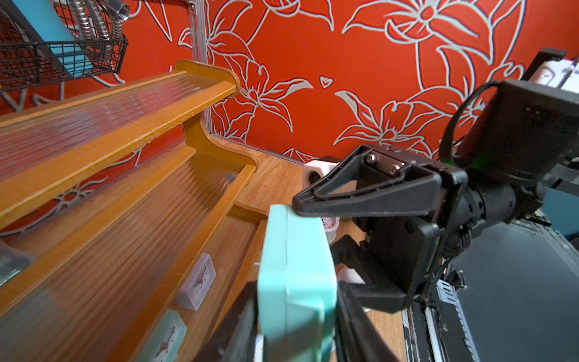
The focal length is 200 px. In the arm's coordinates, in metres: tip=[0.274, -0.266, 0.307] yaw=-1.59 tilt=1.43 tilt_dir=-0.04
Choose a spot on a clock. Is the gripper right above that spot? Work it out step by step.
Clock: at (191, 293)
Spot straight below the gripper: (293, 289)
Offset right in the picture ≈ -0.118 m
Offset up in the picture ≈ 0.100 m
Picture right, in the arm's axes = (cos(yaw), sin(yaw)) = (cos(-1.59), sin(-1.59)) = (-0.019, -1.000)
Picture up, in the arm's axes = (-sin(yaw), cos(yaw)) = (1.000, -0.019)
Move = offset right · picture right + offset up · picture up = -0.118 · (-0.019, -1.000) + 0.100 · (1.000, -0.019) = (0.102, 0.116) m
New position = tip + move = (0.274, -0.266) + (0.102, 0.116) = (0.376, -0.150) m
Length of the move = √(0.102² + 0.116²) = 0.154 m
Lined up (within 0.02 m)? 0.154 ≥ 0.02, so no
